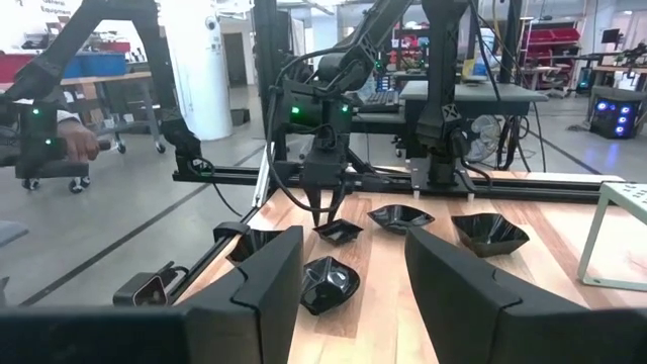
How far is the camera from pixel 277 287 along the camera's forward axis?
0.234 ft

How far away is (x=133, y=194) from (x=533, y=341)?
330.2 cm

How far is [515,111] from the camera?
1.11m

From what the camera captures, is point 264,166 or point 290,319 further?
point 264,166

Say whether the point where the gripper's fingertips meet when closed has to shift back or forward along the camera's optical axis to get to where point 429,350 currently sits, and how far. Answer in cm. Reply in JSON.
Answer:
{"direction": "forward", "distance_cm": 22.6}

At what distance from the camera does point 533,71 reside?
4.68 meters

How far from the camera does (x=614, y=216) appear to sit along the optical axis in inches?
22.73

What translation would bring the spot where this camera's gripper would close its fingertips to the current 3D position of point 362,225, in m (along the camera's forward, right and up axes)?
(0.475, 0.058, -0.055)

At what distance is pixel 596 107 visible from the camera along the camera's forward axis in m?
3.94

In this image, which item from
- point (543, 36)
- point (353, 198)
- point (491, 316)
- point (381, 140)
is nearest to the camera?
point (491, 316)

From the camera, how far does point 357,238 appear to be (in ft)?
1.80

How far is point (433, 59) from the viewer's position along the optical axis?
0.61 metres

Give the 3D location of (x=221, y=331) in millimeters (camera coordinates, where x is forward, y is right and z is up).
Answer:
(44, -14, -20)

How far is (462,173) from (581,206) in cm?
22.2

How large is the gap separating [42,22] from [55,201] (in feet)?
6.37

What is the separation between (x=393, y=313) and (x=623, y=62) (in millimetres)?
5567

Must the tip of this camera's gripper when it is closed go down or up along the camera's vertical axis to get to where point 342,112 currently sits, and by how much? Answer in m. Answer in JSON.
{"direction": "up", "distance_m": 0.128}

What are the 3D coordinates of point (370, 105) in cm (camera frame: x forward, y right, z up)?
(132.3, 18.8, 32.0)

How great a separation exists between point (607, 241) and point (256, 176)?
2.261ft

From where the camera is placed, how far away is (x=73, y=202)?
2.76 metres

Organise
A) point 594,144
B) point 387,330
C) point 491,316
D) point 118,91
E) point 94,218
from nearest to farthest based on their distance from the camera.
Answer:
point 491,316
point 387,330
point 94,218
point 594,144
point 118,91

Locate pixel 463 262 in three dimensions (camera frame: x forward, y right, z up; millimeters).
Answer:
(78, 33, -18)

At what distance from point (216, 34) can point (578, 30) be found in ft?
15.63

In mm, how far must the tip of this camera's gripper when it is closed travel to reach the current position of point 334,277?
322

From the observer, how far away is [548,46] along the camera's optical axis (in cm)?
451.7

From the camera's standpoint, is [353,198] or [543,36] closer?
[353,198]
